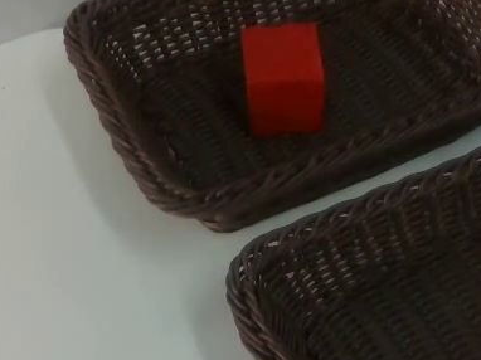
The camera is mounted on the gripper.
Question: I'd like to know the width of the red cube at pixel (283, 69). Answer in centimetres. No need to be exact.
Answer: Close to 5 centimetres.

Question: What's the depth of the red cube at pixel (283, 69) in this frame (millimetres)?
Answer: 485 millimetres, roughly.

